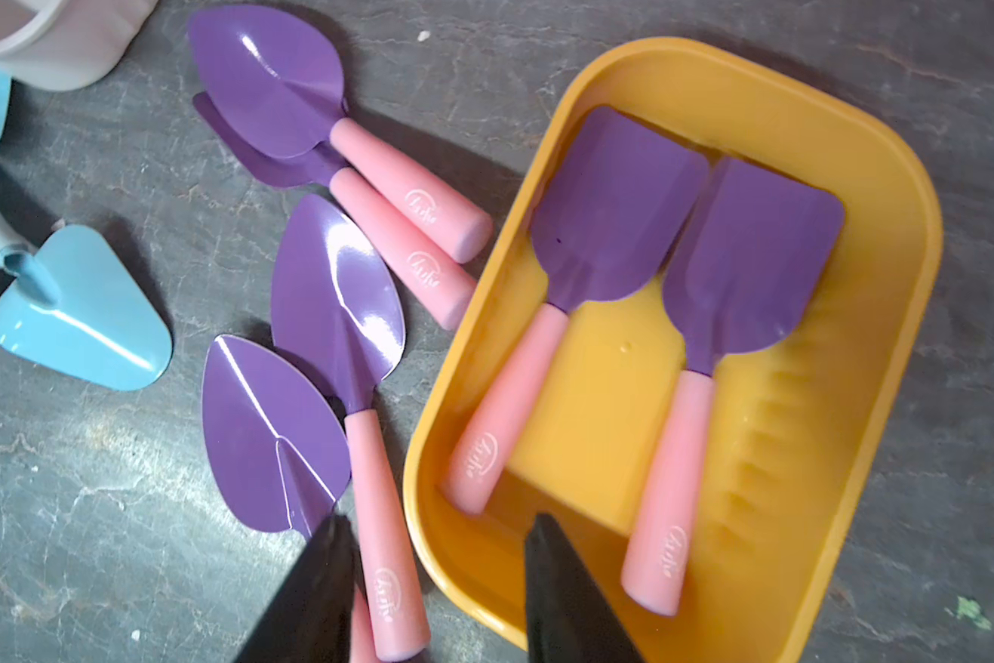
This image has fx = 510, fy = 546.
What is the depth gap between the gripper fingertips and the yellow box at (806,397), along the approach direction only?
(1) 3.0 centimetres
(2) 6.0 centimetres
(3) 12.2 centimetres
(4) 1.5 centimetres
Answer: (3)
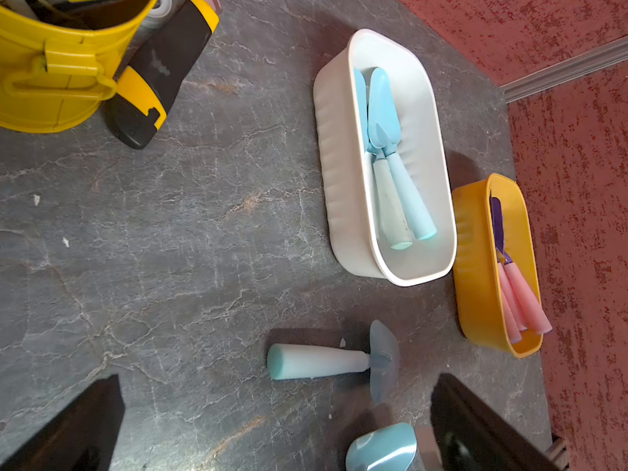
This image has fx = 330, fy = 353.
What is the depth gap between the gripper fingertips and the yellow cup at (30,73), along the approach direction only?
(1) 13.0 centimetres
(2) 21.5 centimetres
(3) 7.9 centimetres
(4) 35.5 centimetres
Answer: (3)
